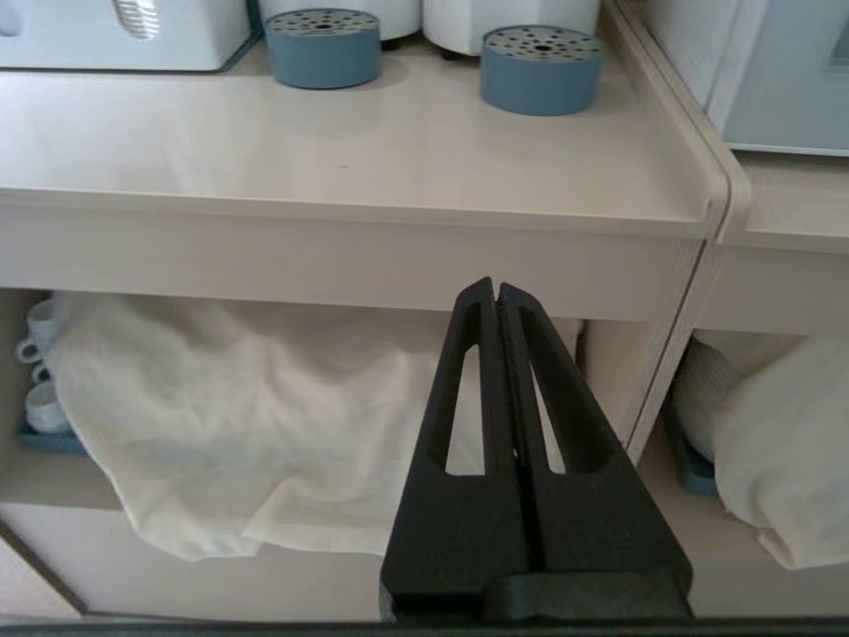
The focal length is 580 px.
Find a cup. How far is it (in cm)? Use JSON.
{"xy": [46, 417], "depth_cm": 80.8}
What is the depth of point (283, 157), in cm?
47.8
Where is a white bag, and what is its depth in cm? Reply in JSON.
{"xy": [247, 403], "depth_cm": 73.7}
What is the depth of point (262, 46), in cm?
68.8
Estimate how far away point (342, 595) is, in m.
0.897
